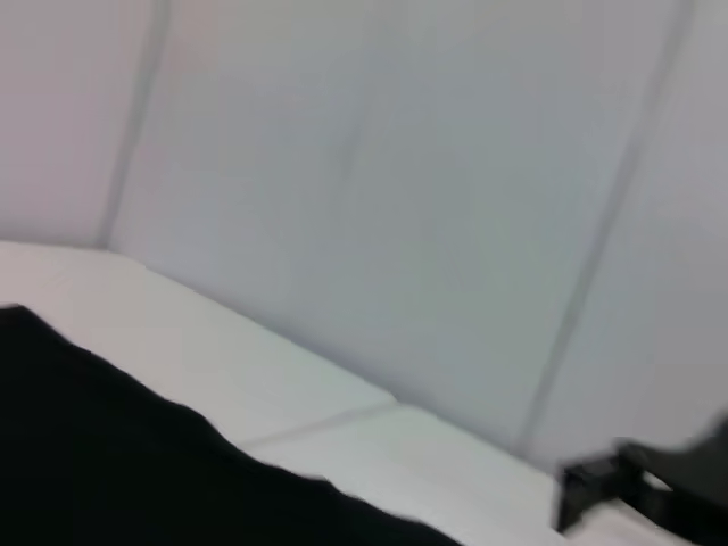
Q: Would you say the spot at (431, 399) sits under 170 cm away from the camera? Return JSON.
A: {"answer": true}
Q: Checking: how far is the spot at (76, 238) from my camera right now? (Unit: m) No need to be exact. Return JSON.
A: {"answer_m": 1.10}
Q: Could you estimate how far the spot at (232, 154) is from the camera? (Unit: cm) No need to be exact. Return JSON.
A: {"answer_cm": 106}
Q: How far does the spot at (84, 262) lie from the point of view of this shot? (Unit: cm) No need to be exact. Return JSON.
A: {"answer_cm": 101}
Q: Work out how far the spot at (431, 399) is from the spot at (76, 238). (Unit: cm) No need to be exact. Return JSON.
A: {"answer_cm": 61}
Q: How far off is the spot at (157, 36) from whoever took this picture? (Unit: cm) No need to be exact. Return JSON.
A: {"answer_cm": 109}
